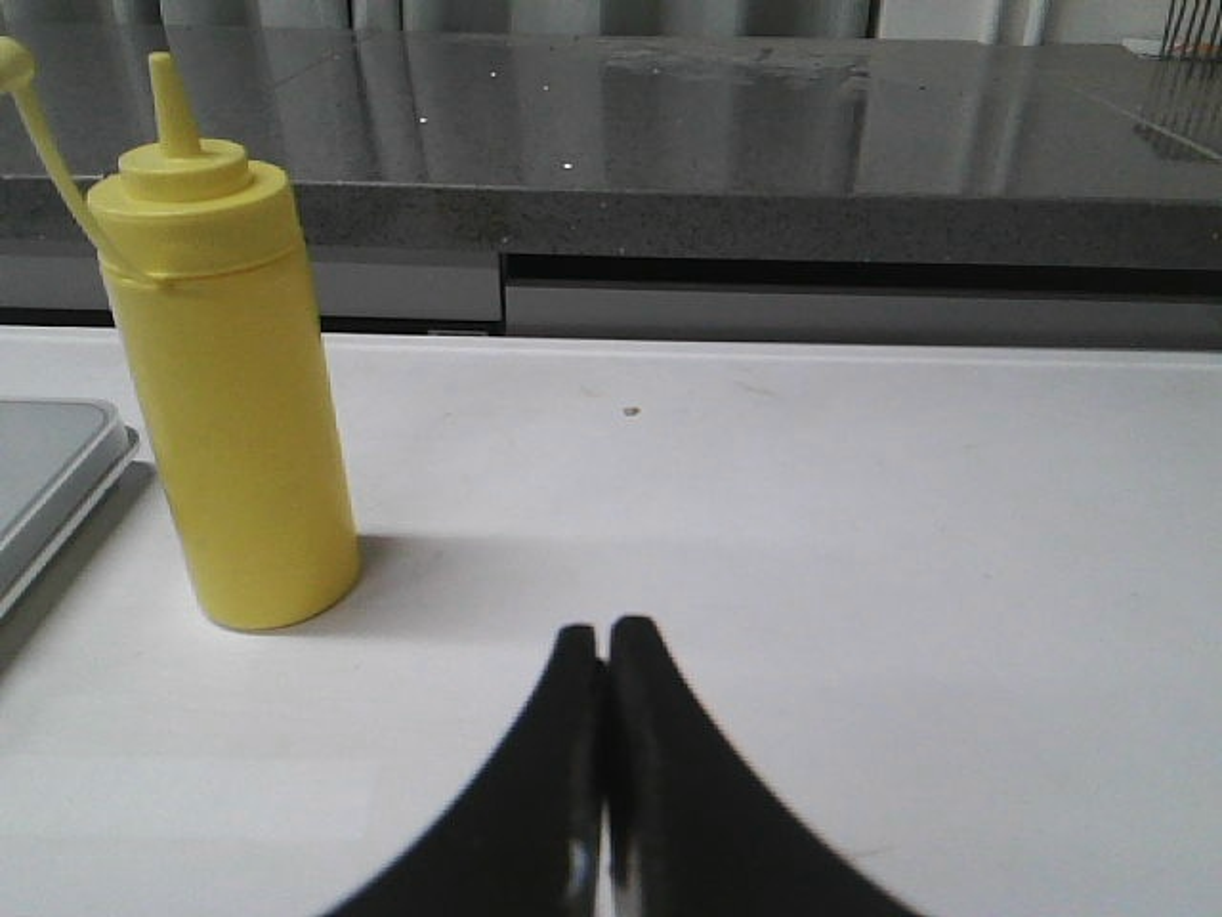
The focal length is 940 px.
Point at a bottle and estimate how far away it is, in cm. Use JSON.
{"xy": [193, 228], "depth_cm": 27.7}
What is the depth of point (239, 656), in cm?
34.5
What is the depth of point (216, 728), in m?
0.315
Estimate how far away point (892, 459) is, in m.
0.467
